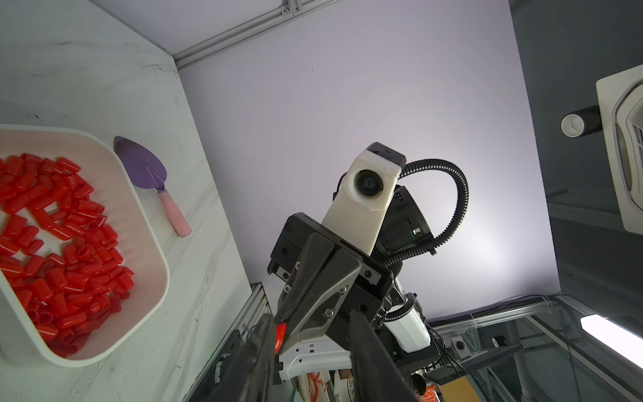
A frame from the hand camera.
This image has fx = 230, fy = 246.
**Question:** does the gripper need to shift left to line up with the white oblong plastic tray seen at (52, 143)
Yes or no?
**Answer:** yes

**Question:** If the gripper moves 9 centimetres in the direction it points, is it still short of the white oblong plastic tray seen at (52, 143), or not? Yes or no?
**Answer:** yes

